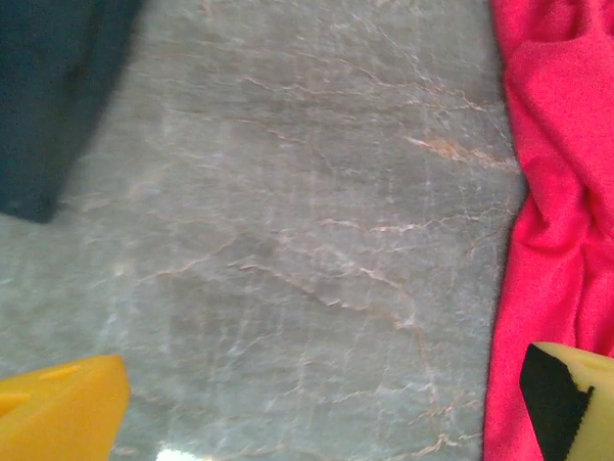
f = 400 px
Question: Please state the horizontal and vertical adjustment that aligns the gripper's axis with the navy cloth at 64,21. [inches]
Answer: 5 inches to the left and 3 inches up

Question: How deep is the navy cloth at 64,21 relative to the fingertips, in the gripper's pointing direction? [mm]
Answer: 127 millimetres

